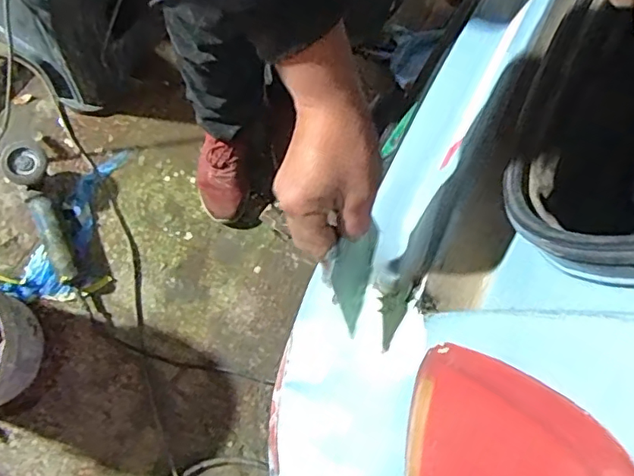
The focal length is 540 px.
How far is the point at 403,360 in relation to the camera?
0.482m

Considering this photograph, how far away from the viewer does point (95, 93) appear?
1.102 metres

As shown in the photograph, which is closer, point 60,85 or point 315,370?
point 315,370

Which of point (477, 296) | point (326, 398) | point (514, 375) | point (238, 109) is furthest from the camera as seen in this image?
point (238, 109)

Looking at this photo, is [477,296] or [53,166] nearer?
[477,296]

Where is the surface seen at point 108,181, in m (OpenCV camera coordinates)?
(-0.448, -0.120, 1.129)

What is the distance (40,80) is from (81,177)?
0.233 metres

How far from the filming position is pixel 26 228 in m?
1.074

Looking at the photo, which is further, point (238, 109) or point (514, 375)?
point (238, 109)

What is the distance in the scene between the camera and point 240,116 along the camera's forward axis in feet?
3.288

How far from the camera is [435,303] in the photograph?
1.665 feet

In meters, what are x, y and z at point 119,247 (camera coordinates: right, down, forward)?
(-0.413, 0.019, 1.101)

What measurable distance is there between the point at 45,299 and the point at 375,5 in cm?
81.8

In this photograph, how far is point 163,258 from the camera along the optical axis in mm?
1118

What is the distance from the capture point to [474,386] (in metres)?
0.348

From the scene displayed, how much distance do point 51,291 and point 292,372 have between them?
0.628m

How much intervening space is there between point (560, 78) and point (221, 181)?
72.7cm

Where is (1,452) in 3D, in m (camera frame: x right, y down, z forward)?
(-0.601, 0.407, 0.974)

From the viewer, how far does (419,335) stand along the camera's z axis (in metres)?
0.477

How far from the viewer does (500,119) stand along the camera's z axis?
21.86 inches

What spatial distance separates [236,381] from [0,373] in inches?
17.43

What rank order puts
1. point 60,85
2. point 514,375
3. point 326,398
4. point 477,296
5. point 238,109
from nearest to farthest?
point 514,375 → point 477,296 → point 326,398 → point 238,109 → point 60,85

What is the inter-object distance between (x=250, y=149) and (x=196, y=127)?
15.8cm
